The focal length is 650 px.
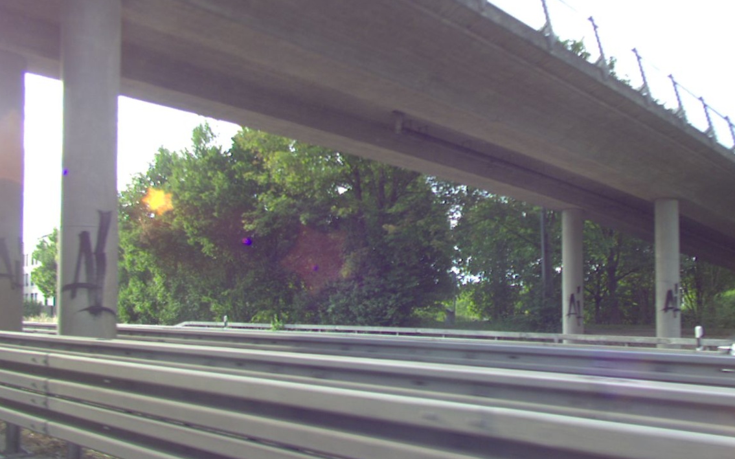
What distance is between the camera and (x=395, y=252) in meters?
24.4

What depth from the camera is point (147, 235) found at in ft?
112

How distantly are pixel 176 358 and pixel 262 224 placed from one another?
1900cm

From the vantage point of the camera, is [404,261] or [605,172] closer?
[605,172]

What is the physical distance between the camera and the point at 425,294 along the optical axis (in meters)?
25.1

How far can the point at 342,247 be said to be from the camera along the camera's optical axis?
2661cm

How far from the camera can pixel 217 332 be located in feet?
22.2

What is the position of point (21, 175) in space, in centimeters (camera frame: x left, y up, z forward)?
(476, 71, 910)

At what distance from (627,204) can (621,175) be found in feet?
15.1

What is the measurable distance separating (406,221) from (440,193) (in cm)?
341

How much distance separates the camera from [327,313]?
1017 inches

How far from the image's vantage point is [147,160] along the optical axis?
3669 cm

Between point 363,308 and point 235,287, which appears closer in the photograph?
point 363,308

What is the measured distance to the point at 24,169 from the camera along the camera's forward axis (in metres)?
9.13

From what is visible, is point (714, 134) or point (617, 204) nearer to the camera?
point (714, 134)

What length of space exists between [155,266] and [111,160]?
3377 centimetres

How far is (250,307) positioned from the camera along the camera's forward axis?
102 ft

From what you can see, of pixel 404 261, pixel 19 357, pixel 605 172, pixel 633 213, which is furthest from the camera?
pixel 404 261

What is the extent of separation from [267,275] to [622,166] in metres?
18.5

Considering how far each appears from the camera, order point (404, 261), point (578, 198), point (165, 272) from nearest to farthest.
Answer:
point (578, 198)
point (404, 261)
point (165, 272)

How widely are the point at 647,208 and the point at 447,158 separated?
31.1ft

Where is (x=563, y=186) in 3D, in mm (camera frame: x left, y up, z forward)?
(-5274, 1107, 17406)

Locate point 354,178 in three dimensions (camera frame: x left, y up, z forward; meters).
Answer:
(0.52, 2.05, 27.23)
